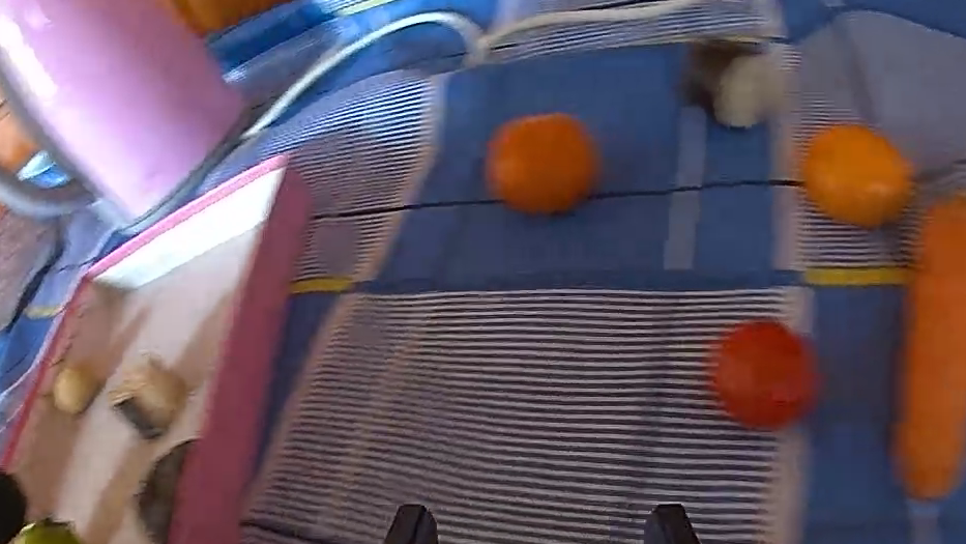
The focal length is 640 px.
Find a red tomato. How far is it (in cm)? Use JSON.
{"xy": [763, 374], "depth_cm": 15.6}
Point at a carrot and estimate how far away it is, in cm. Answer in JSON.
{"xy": [949, 343], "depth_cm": 14.1}
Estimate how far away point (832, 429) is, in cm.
15.9
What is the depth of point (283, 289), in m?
0.267
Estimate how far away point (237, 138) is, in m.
0.411
